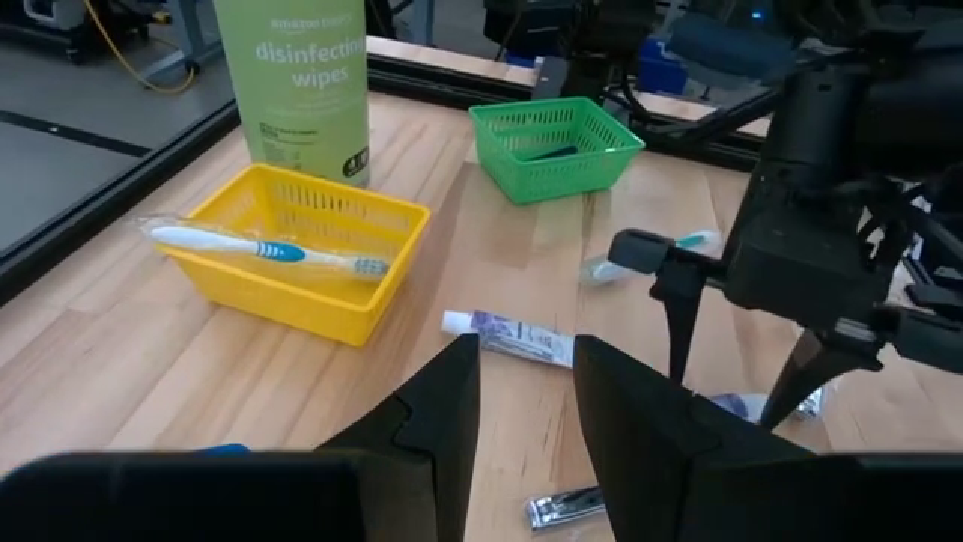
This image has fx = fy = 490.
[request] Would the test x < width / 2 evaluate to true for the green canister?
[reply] yes
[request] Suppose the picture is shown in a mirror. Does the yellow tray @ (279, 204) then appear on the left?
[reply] no
